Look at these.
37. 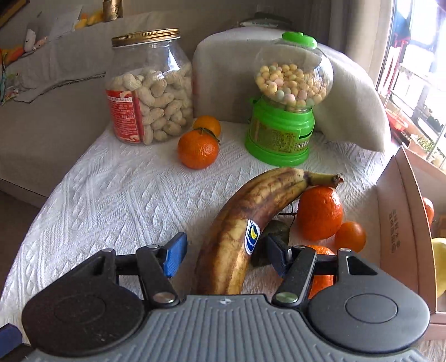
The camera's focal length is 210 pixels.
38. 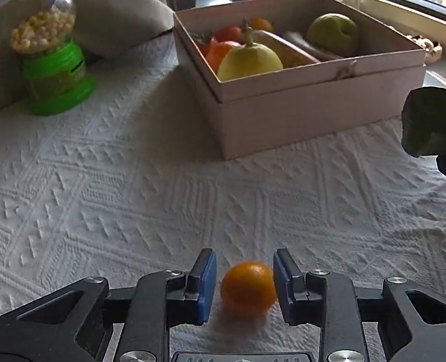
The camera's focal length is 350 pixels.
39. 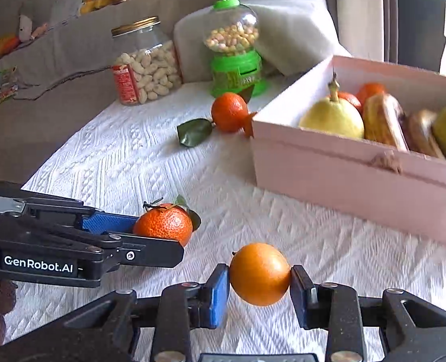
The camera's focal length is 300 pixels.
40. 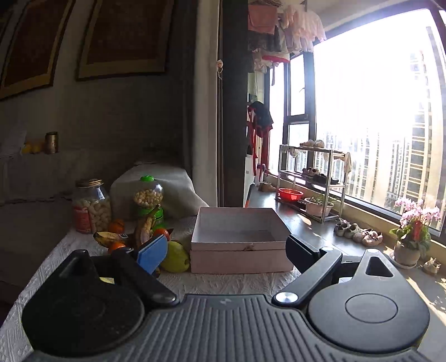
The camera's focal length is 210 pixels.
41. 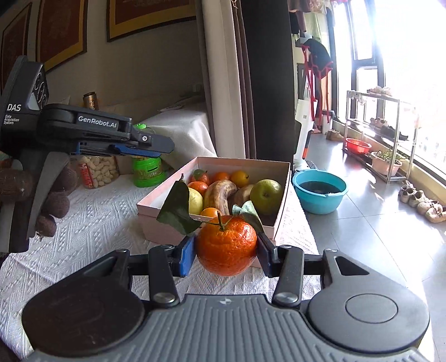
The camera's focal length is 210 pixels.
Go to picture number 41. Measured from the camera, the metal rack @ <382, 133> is 142cm away.
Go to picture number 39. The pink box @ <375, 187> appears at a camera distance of 19cm.
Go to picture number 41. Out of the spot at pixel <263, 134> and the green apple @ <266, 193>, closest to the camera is the green apple @ <266, 193>.
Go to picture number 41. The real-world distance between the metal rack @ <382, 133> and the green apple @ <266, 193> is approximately 181cm.
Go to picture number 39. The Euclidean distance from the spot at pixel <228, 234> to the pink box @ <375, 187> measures 11cm.
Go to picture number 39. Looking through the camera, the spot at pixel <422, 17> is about 67cm away.
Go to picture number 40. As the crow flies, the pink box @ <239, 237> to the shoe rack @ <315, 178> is 178cm.
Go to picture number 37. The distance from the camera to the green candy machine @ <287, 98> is 18cm.
